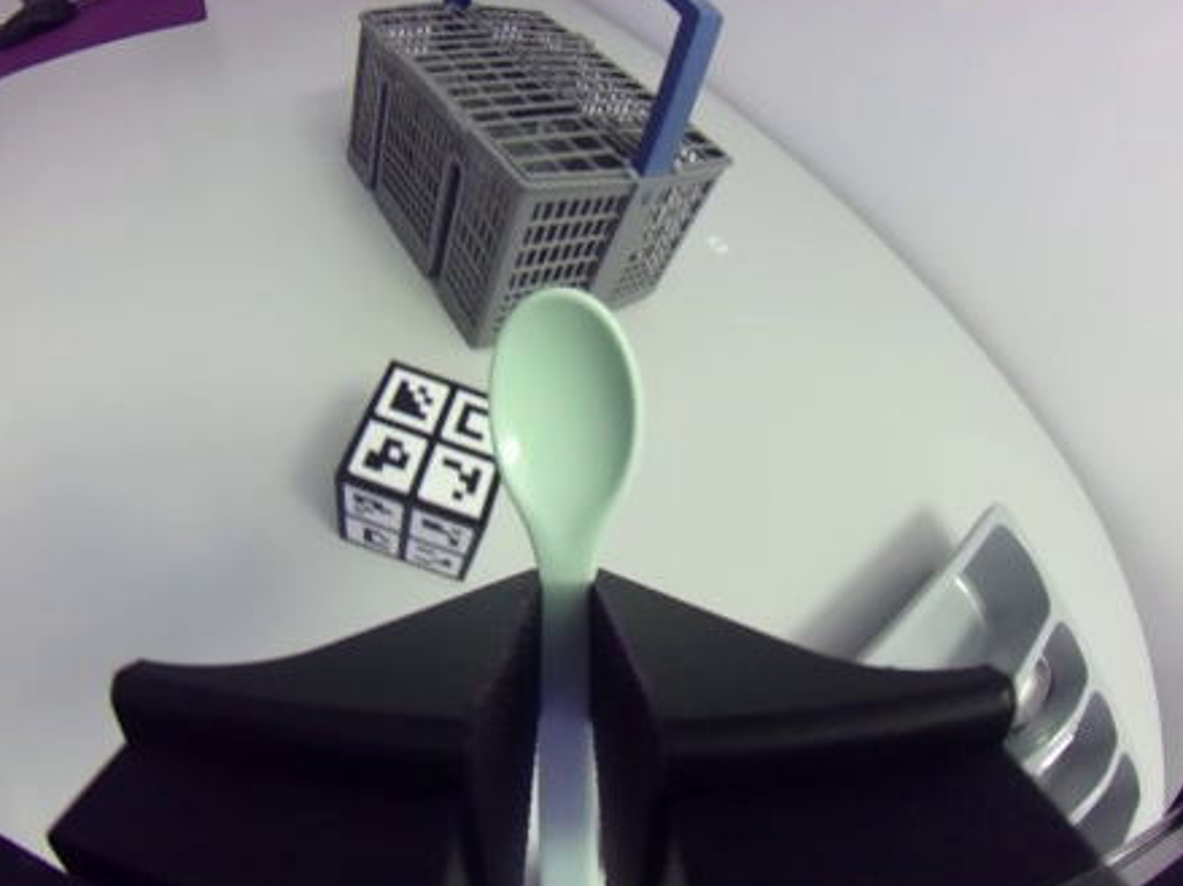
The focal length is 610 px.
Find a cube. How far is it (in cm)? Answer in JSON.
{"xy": [416, 478], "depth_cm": 22.3}
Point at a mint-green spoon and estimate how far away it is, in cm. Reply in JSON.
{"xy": [564, 381], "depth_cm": 10.3}
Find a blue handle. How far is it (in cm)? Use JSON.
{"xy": [696, 33], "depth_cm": 22.3}
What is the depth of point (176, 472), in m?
0.248
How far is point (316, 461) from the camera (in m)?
0.277
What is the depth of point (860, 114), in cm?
57.9
